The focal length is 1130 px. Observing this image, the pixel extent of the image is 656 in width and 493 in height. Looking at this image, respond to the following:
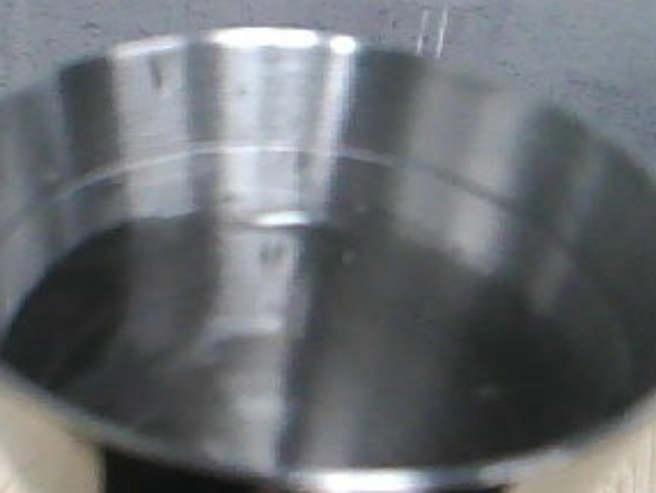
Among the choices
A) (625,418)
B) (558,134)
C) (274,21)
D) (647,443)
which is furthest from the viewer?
(274,21)

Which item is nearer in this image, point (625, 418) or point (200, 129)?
point (625, 418)

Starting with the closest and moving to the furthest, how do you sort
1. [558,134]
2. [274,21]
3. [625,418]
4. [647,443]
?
[625,418], [558,134], [647,443], [274,21]

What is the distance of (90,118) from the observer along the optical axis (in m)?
0.08

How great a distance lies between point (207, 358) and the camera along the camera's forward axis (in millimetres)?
88

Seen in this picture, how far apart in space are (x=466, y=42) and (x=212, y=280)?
15.50 inches

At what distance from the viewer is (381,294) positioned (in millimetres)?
90

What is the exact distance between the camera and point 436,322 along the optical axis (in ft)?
0.29

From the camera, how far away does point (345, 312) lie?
9.0 centimetres

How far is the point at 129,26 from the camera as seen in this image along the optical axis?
17.37 inches

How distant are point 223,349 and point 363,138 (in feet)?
0.07

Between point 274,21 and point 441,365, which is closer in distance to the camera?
point 441,365

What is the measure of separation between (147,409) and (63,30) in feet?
1.21

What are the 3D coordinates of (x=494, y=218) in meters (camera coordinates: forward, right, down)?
(0.086, 0.012, -0.002)

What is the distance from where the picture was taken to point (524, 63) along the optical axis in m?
0.46

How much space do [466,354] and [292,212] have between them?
18 millimetres

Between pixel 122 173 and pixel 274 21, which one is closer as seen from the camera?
pixel 122 173

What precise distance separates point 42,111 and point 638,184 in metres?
0.04

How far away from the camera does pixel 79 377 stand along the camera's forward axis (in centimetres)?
8.2

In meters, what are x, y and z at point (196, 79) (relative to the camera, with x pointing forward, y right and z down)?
(0.088, -0.010, -0.013)

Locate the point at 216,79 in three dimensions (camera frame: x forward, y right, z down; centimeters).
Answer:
(8.8, -0.9, -1.3)

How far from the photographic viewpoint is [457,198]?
8.8 cm

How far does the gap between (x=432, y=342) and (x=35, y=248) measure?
1.23 inches
